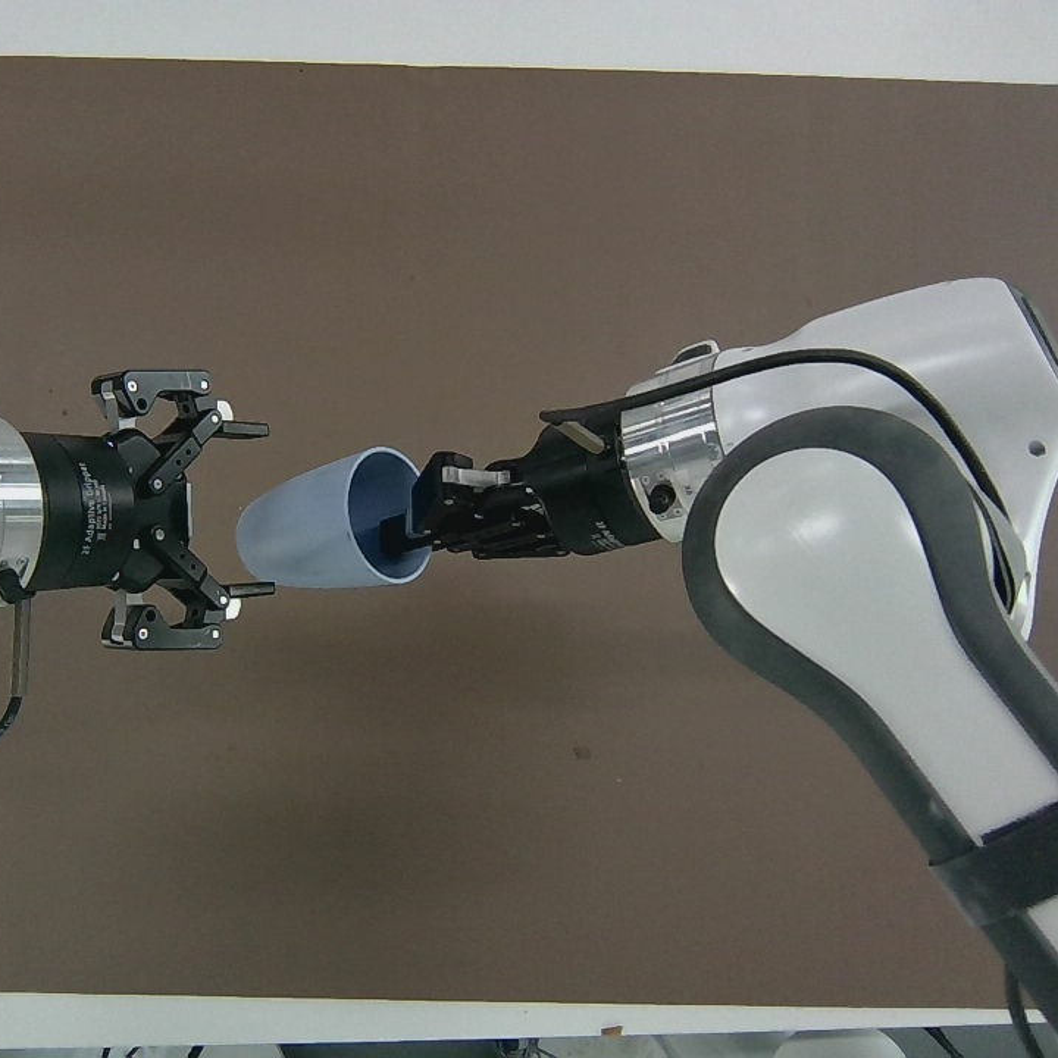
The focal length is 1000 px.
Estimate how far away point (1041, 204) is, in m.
0.881
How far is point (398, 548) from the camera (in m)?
0.605
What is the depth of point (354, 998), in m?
0.817
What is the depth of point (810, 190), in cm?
88.0
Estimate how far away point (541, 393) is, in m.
0.864
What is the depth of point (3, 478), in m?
0.416
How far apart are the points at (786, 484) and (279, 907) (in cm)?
62.4
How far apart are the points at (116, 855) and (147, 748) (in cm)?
9.0
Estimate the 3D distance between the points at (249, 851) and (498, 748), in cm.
22.4
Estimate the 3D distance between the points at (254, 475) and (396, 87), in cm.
36.5
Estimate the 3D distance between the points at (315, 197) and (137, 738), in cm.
49.1
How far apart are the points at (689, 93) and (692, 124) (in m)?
0.027
